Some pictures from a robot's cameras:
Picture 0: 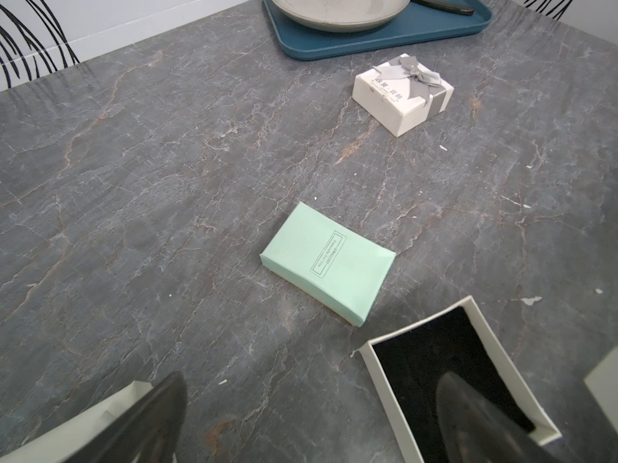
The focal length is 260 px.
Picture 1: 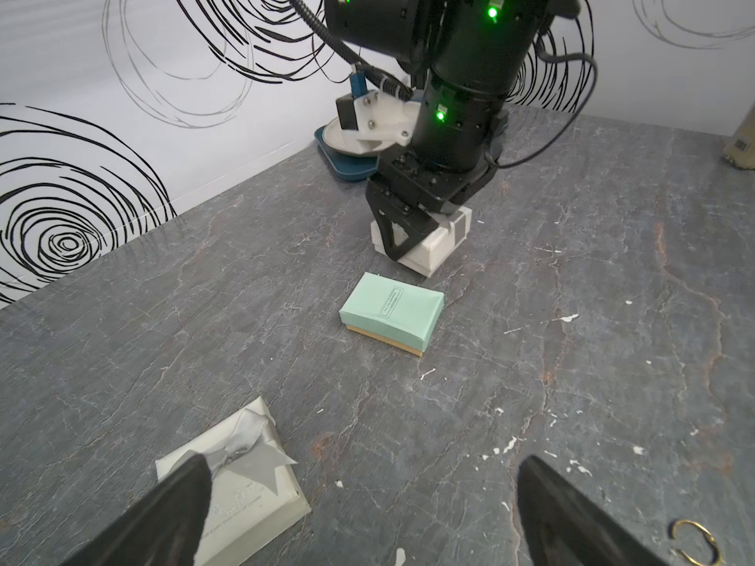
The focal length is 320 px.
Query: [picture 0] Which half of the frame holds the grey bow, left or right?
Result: right
